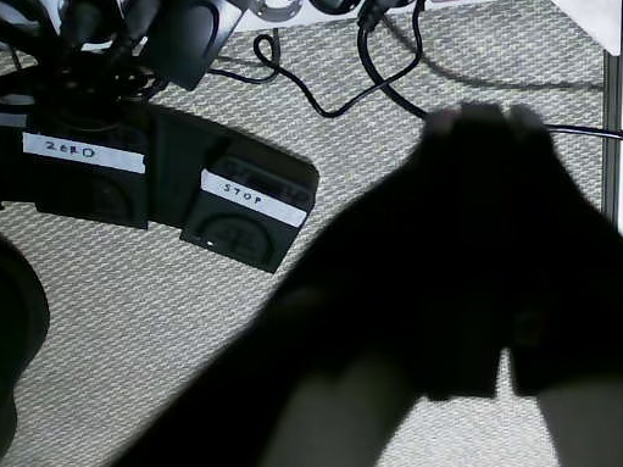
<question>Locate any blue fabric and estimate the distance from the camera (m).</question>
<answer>The camera can't see the blue fabric from here.</answer>
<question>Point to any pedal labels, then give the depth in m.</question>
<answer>(84, 154), 0.552 meters</answer>
